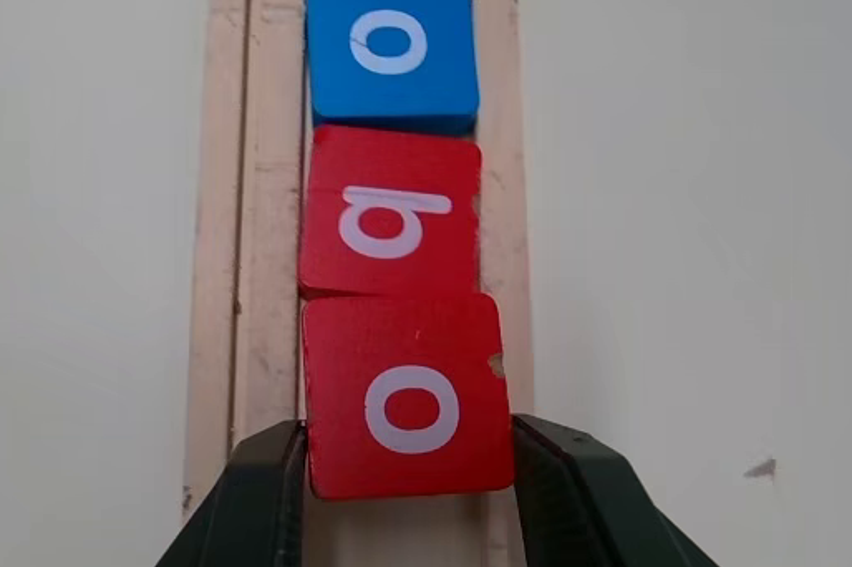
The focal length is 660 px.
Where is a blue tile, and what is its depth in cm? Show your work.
Position in the image: (405, 77)
Edges: (309, 58), (474, 58)
Apparent span = 474 − 309 = 165 px
Physical span ≈ 3.0 cm
Depth = focal length × physical span ÷ apparent span = 660 × 3.0 ÷ 165 = 12.0 cm
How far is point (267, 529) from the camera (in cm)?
7.0
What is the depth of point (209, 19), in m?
0.127
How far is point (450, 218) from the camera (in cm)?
10.8
